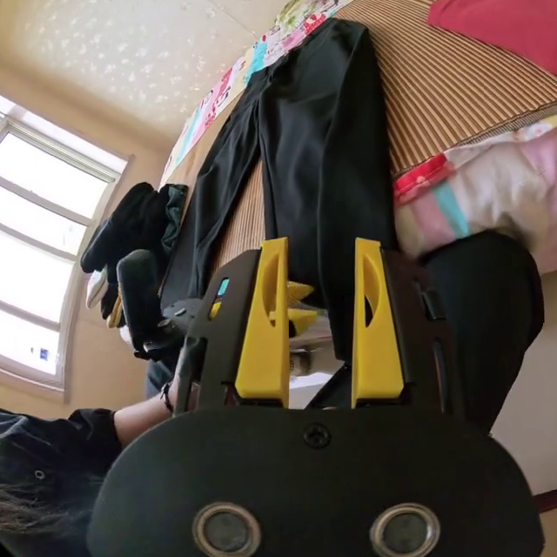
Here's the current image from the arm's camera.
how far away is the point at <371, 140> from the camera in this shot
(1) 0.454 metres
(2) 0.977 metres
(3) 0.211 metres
3
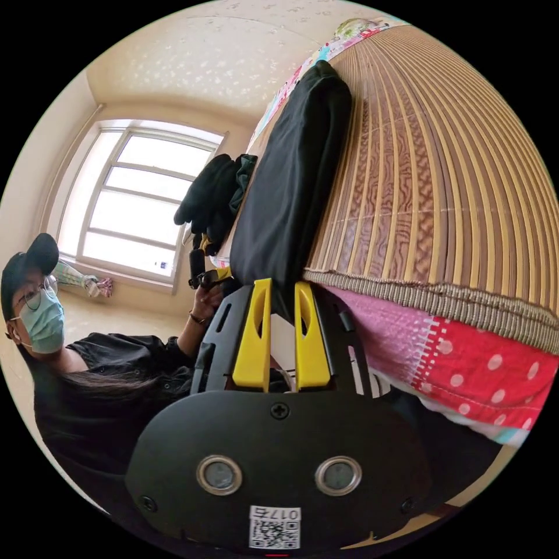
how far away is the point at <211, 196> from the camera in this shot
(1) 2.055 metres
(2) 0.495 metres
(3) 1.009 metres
2
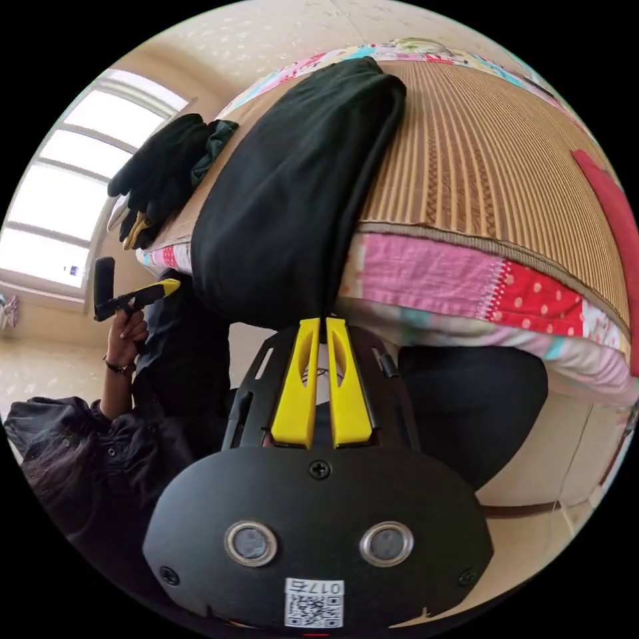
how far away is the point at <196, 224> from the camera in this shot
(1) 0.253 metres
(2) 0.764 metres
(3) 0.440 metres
1
